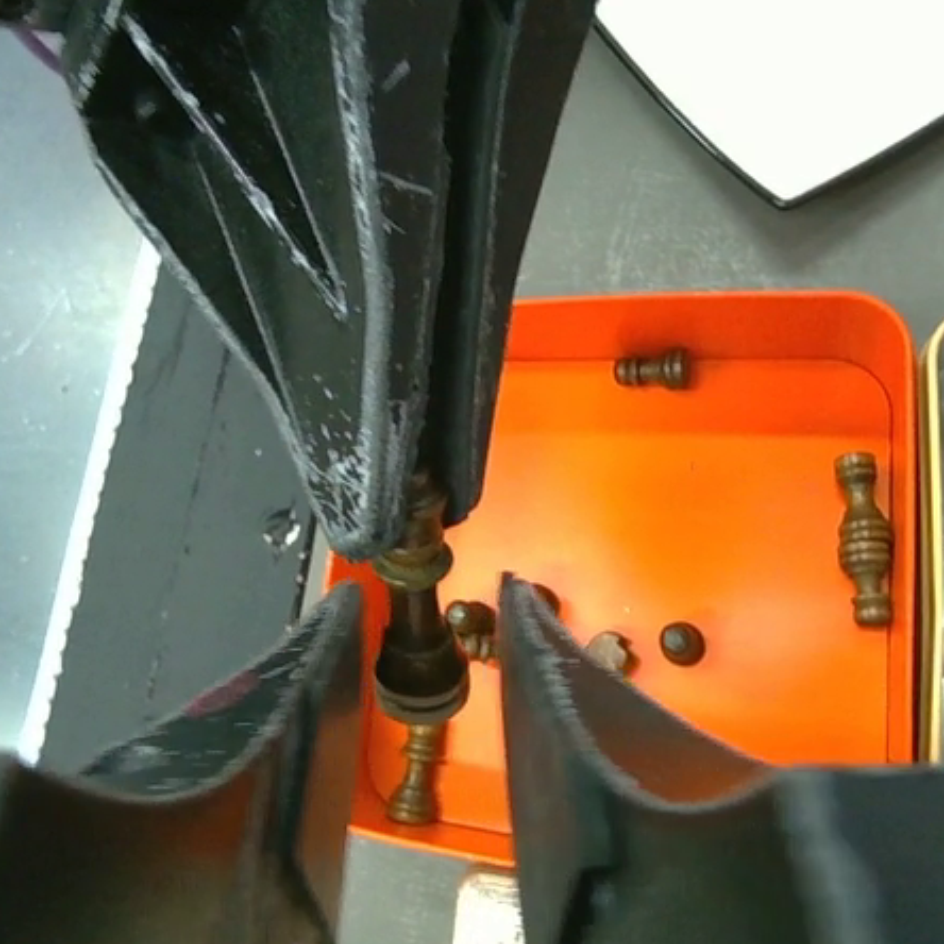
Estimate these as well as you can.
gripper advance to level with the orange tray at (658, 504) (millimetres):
116
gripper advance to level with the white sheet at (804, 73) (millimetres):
250
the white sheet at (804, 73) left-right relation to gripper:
right
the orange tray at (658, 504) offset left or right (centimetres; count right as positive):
+8.1
